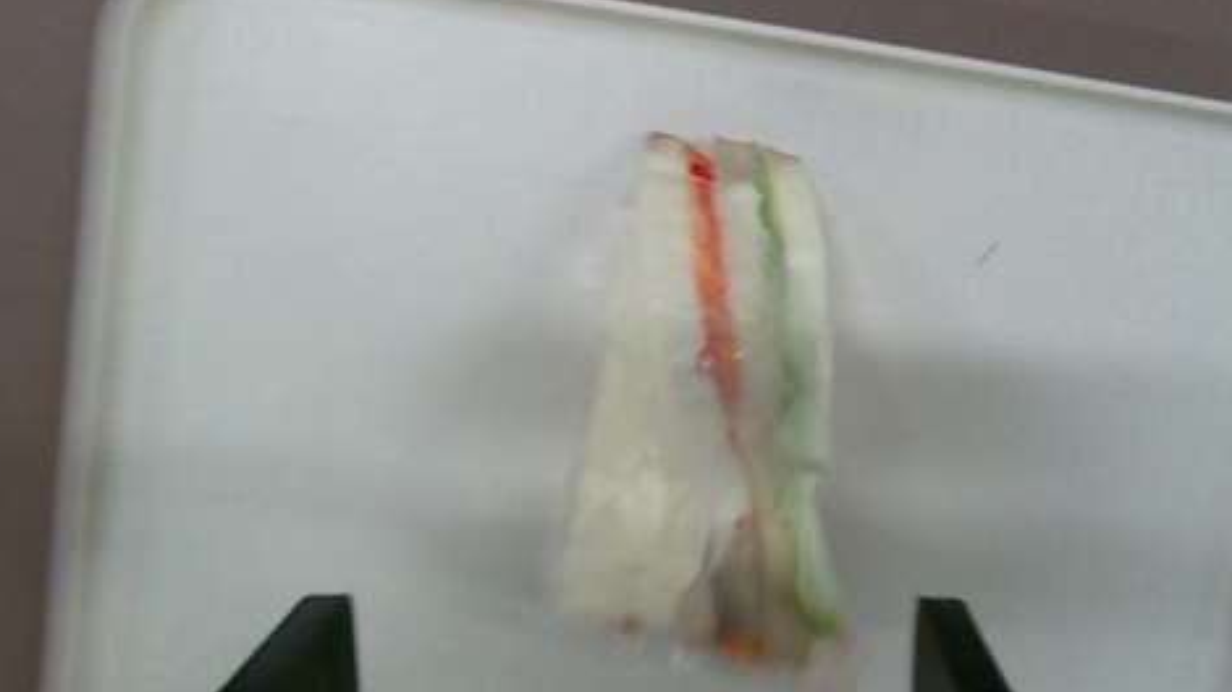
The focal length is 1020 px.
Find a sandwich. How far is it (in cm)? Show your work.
Position in the image: (716, 420)
Edges: (692, 652), (788, 155)
Size in the image = √((788 − 692)² + (652 − 155)²) = 506 px
Physical size ≈ 15.1 cm
Depth = focal length × physical size ÷ size in the image = 1020 × 15.1 ÷ 506 = 30.4 cm
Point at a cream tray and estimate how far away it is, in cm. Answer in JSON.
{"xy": [347, 307], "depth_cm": 29.5}
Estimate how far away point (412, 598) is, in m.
0.306
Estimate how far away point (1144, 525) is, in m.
0.319
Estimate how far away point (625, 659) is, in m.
0.313
